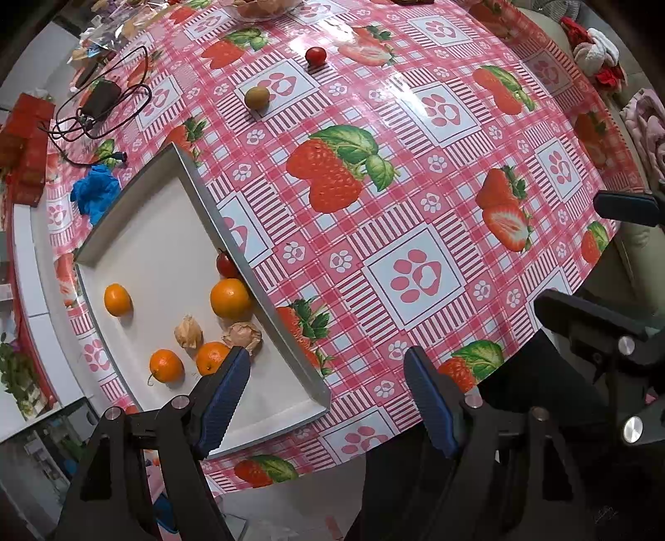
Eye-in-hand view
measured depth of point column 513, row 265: 220 mm
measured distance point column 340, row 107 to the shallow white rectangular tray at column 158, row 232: 233 mm
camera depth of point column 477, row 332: 223 mm
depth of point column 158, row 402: 235 mm
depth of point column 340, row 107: 219 mm
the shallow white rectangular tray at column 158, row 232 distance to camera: 227 mm
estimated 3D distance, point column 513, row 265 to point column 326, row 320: 206 mm
